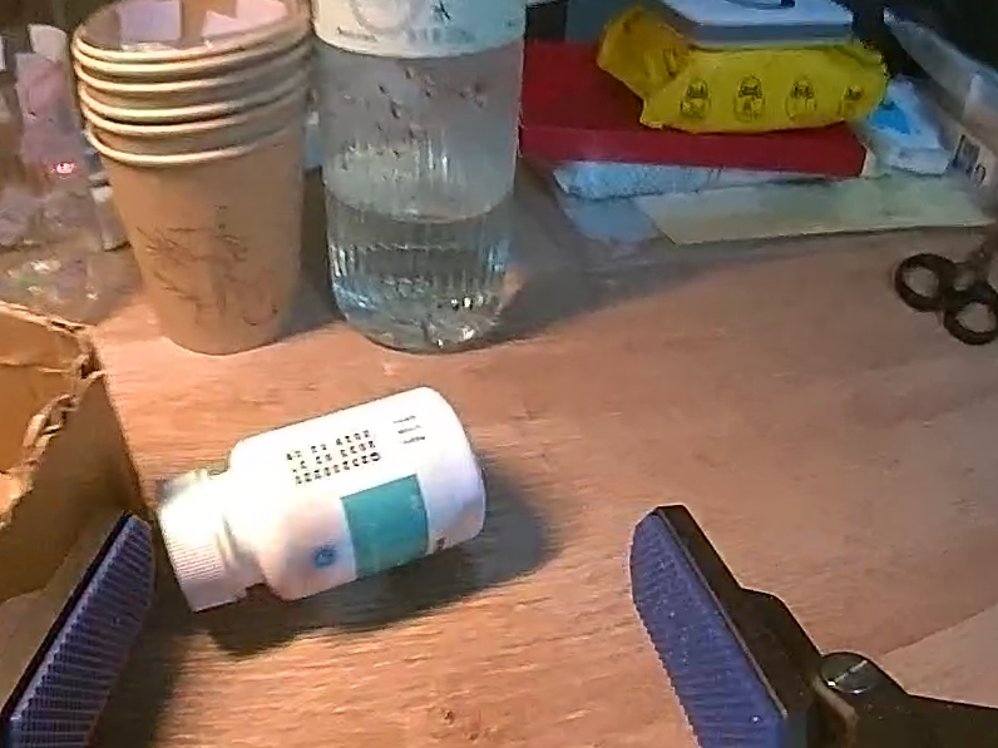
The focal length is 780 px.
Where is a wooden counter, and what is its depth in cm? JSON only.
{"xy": [780, 441], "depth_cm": 22.9}
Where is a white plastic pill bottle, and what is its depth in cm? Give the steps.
Location: (335, 498)
Edges: (296, 424), (350, 583)
Size in the image = sqrt((350 - 296)**2 + (583 - 424)**2) = 168 px
Real size ~ 4.0 cm
Distance = focal length * real size / size in the image = 780 * 4.0 / 168 = 18.6 cm
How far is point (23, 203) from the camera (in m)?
0.23
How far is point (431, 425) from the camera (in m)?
0.18
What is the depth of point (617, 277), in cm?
29.8
